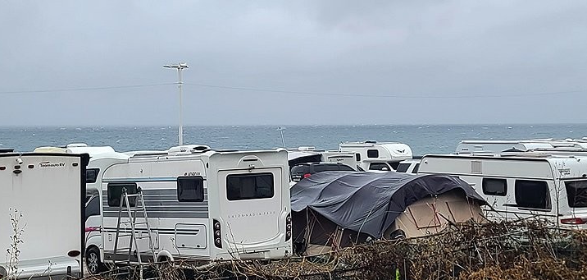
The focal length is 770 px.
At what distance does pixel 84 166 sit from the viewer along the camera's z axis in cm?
1108

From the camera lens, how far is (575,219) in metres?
15.7

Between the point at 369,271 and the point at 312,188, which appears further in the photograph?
the point at 312,188

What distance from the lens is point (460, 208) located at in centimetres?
1466

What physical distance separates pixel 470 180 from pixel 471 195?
3857mm

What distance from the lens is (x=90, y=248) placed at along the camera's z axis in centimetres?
1509

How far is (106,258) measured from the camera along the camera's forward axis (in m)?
14.6

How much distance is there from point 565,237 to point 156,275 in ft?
16.7

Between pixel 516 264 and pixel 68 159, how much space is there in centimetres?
627

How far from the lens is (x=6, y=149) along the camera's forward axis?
38.8 feet

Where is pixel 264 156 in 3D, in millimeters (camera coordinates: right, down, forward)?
(-511, 290, 13733)

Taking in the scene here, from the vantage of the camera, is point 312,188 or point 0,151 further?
point 312,188

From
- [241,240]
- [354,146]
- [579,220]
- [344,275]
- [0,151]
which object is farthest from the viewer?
[354,146]

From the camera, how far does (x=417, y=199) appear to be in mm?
13994

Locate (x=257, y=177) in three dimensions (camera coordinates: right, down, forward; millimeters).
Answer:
(-633, 659, 13572)

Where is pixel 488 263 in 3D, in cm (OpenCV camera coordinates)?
(228, 144, 898)

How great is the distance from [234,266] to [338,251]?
4.98 ft

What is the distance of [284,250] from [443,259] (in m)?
4.93

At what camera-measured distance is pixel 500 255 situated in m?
9.22

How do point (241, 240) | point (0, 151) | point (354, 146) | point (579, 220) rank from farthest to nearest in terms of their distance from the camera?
point (354, 146), point (579, 220), point (241, 240), point (0, 151)

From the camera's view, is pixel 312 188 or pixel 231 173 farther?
pixel 312 188

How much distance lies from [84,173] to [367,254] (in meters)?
4.32

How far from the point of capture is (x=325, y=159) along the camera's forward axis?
2730 cm
